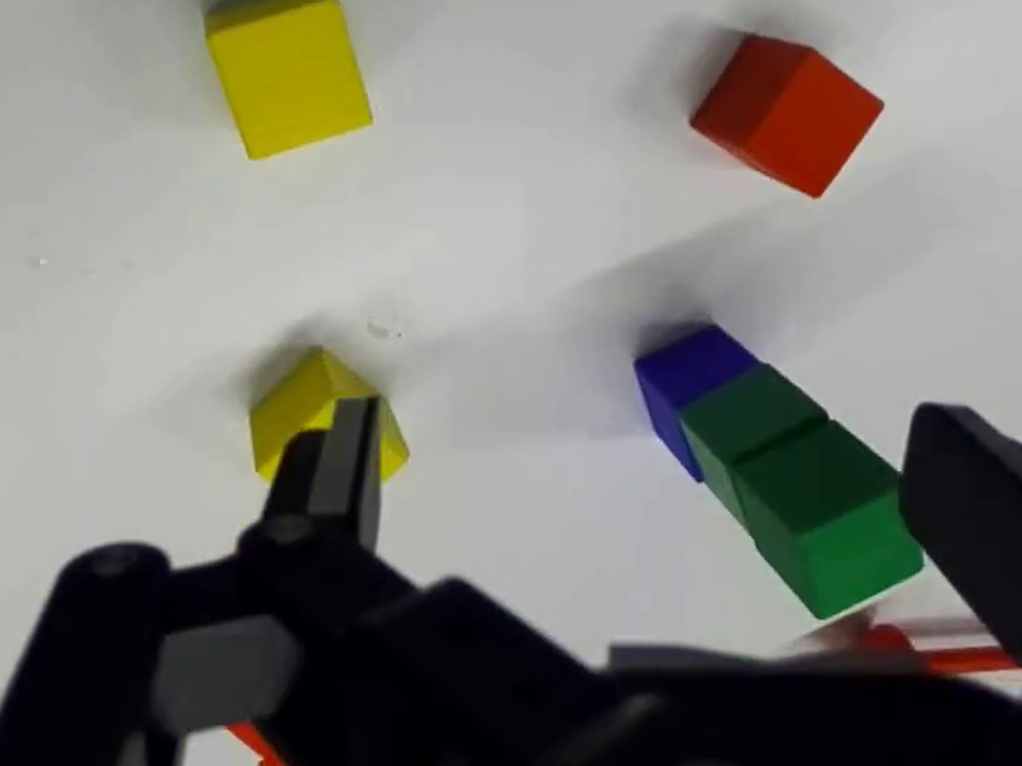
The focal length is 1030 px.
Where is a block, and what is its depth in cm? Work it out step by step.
Position in the image: (787, 112)
Endpoints: (723, 69), (852, 153)
Apparent size = √((852 - 723)² + (153 - 69)²) = 154 px
Physical size ≈ 6.6 cm
Distance = focal length × physical size / apparent size = 1030 × 6.6 / 154 = 44.1 cm
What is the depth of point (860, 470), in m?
0.408
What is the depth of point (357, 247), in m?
0.453
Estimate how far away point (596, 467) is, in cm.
53.4
